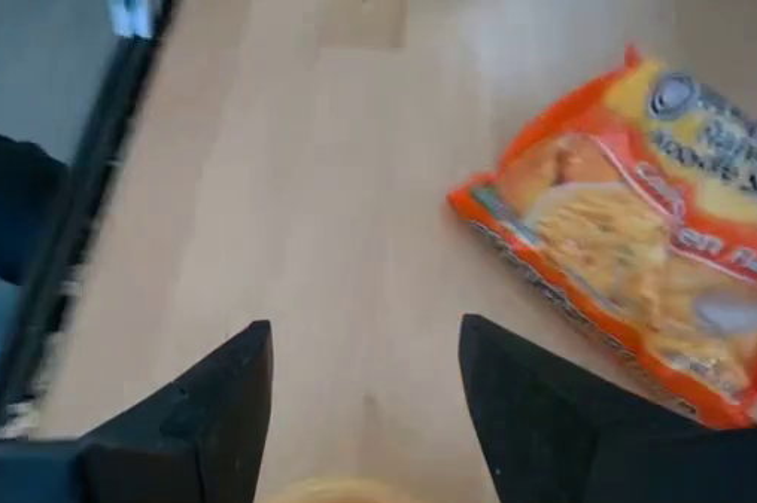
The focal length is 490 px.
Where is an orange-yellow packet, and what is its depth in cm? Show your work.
Position in the image: (631, 206)
Opposite edges: (583, 330), (754, 121)
Size in pixels = √((754 - 583)² + (330 - 121)²) = 270 px
True size ≈ 10.2 cm
Depth = focal length · true size / size in pixels = 490 · 10.2 / 270 = 18.5 cm
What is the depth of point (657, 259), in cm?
17.7
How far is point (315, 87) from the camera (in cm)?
25.9
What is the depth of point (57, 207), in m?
0.246
